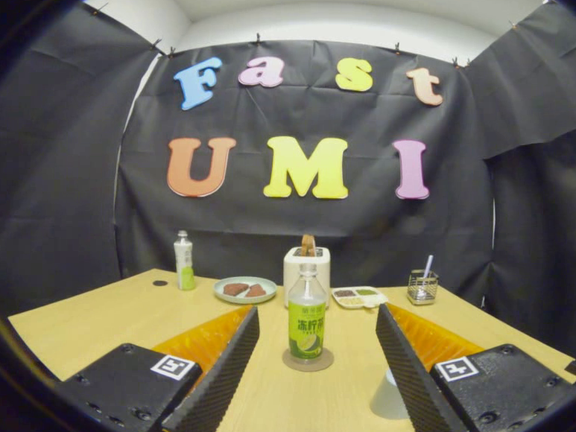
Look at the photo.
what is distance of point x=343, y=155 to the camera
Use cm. 92.5 centimetres from the camera.
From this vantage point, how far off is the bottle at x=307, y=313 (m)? 0.332 metres or so.
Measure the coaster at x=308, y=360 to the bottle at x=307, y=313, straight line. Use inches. 4.4 inches or so.
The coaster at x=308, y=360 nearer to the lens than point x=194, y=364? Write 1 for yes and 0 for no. 0
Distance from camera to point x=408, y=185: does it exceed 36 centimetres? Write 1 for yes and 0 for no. 1
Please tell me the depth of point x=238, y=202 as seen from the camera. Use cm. The camera is 92.5 centimetres from point x=238, y=202.
